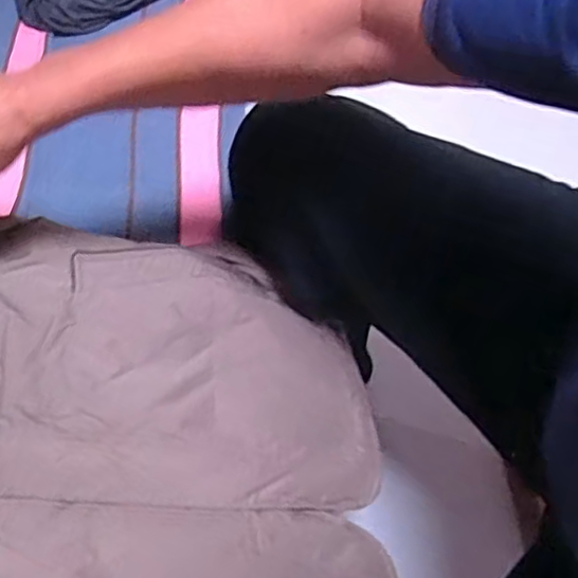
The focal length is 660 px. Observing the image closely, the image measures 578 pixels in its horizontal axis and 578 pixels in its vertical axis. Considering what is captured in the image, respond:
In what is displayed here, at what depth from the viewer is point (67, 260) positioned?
570 mm

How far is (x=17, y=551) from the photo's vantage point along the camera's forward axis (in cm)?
50.4

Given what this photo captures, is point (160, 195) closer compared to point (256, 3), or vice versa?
point (256, 3)

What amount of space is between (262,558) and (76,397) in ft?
0.631

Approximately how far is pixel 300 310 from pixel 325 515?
0.650ft

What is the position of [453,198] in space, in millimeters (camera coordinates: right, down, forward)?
(139, -81, 600)

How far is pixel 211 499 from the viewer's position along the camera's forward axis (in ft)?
1.803

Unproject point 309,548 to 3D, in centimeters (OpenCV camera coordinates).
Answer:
(1.1, 20.2, 56.4)

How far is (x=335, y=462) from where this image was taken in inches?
24.72

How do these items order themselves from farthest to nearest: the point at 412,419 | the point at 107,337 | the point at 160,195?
the point at 412,419, the point at 160,195, the point at 107,337

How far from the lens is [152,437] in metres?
0.561

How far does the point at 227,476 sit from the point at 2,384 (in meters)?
0.204

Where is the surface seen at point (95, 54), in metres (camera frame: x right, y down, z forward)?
(-0.127, -0.155, 0.408)

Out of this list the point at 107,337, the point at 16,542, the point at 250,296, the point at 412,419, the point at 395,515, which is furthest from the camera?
the point at 412,419

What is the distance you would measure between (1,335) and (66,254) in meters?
0.089

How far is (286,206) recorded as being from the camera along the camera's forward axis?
597 mm

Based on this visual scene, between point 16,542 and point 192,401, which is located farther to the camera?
point 192,401

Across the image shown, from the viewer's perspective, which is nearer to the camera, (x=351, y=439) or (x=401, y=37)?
(x=401, y=37)

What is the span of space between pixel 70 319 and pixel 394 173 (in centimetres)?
31.1

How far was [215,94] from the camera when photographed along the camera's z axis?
0.433m

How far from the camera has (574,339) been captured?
60.2cm

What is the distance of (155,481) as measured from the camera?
548 millimetres

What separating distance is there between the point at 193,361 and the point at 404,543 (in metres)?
0.534
